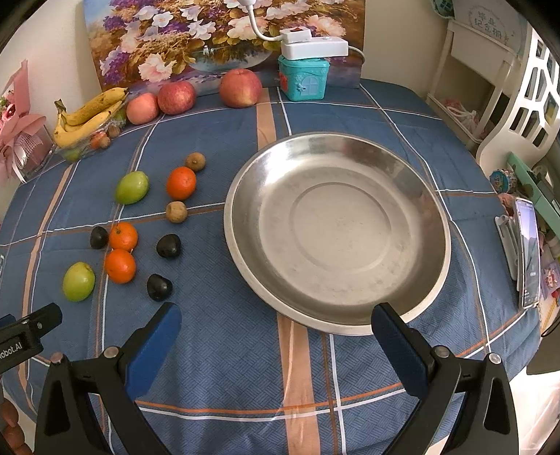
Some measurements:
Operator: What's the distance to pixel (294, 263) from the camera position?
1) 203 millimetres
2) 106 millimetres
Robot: 1
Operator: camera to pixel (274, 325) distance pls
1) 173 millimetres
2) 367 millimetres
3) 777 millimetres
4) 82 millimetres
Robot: 1
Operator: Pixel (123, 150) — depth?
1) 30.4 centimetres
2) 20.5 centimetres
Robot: 1
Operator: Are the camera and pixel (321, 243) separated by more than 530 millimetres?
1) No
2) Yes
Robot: 1
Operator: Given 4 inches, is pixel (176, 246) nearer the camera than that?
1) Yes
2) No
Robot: 2
